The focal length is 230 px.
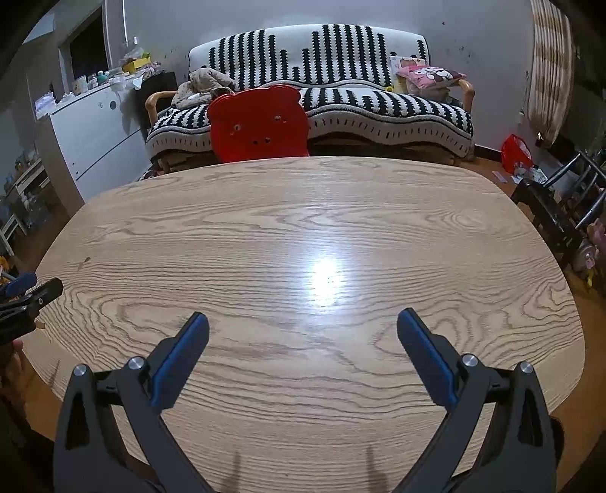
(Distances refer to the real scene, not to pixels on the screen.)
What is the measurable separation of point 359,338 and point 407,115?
3.096ft

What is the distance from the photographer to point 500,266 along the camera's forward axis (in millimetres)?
239

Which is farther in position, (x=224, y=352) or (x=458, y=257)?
(x=458, y=257)

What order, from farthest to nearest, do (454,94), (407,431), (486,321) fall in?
(454,94) > (486,321) > (407,431)

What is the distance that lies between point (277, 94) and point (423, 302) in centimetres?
73.7

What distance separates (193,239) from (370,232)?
9.80 inches

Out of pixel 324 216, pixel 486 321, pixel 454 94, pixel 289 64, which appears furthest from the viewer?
pixel 289 64

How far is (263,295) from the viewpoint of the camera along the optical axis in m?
0.242

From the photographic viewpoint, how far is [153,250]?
11.78 inches

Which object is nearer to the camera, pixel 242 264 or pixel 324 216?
pixel 242 264

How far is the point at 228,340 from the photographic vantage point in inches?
8.09

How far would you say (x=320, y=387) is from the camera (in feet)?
0.565

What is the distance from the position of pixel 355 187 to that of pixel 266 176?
16.3 centimetres

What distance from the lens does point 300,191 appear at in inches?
14.69

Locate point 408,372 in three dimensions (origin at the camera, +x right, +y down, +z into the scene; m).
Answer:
(0.094, 0.111, 0.172)

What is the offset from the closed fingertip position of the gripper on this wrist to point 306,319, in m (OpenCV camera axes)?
(0.001, 0.032, 0.089)

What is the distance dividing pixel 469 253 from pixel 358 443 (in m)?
0.268

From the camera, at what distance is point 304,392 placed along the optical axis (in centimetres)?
17.0

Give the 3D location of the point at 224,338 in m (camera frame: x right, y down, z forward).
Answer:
(-0.079, 0.088, 0.208)

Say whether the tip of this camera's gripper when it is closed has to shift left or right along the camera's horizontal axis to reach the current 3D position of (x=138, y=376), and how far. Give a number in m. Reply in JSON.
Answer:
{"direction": "left", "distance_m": 0.059}

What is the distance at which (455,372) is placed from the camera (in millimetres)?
60

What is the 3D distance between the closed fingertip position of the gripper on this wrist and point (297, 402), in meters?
0.098

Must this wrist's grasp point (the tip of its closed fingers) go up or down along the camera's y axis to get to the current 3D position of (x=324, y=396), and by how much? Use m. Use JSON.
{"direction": "down", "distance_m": 0.087}

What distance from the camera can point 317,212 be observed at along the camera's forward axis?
1.085 ft

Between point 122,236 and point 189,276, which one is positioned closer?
point 189,276

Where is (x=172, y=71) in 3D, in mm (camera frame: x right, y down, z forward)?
(-1023, -1373, 1176)

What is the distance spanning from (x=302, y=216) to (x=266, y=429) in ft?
0.875
